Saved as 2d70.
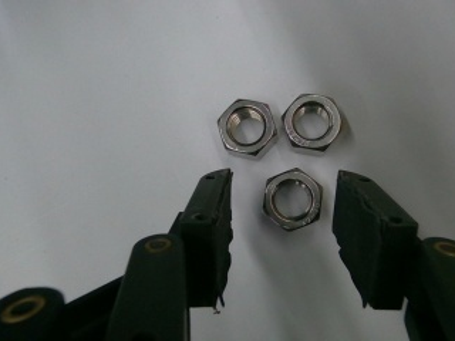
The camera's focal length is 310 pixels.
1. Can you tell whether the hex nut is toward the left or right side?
right
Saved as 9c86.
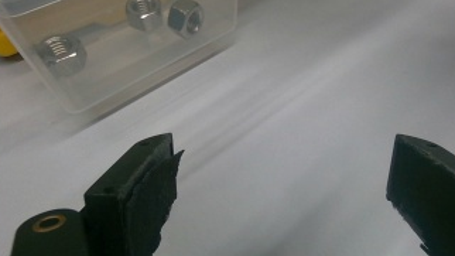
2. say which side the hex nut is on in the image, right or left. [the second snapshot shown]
left
